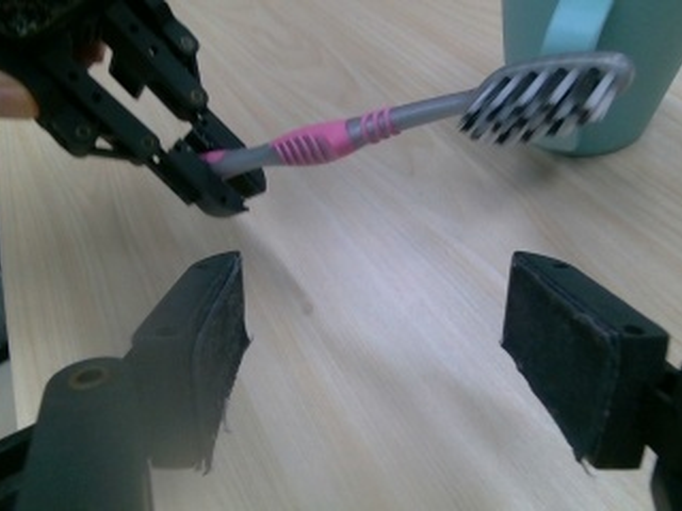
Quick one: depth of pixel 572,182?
Roughly 22.7 cm

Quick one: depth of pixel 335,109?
Roughly 30.0 cm

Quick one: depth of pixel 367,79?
Roughly 31.0 cm

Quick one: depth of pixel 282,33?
Roughly 37.0 cm

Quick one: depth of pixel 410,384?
Roughly 19.1 cm

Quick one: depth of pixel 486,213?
Roughly 22.8 cm

